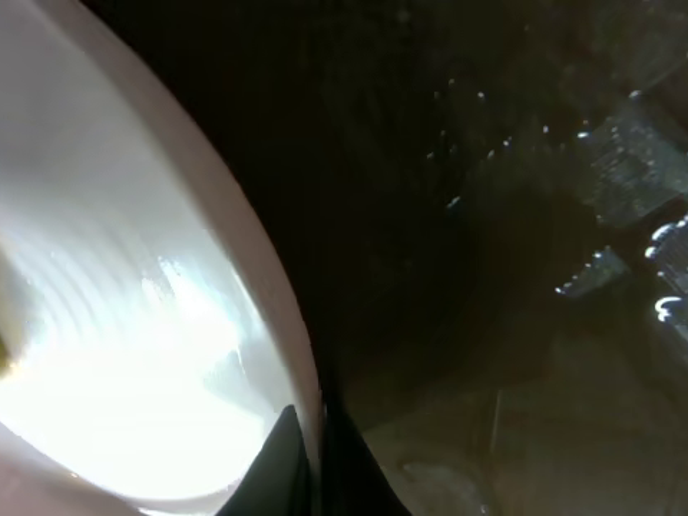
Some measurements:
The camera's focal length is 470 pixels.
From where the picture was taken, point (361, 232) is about 8.0 centimetres away.
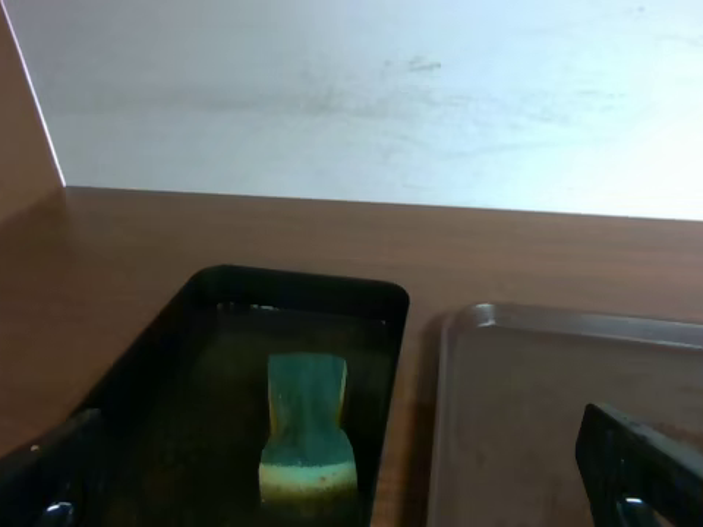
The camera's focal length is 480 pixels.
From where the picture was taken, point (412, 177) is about 61.7 centimetres away.
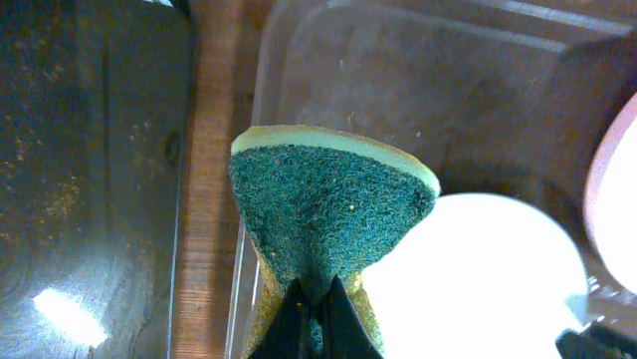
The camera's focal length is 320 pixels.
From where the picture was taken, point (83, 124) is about 18.0 centimetres away.
